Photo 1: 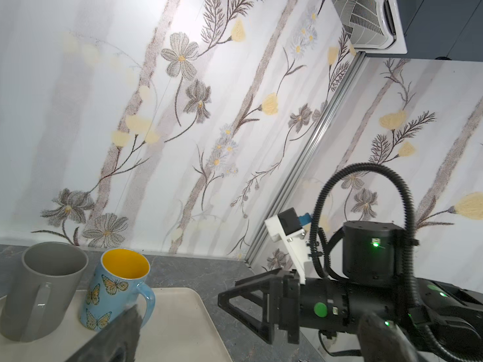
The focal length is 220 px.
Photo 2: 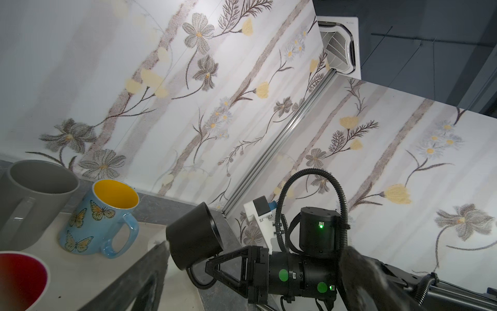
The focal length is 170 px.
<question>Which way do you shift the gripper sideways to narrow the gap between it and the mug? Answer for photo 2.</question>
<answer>left</answer>
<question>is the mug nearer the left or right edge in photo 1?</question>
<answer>left</answer>
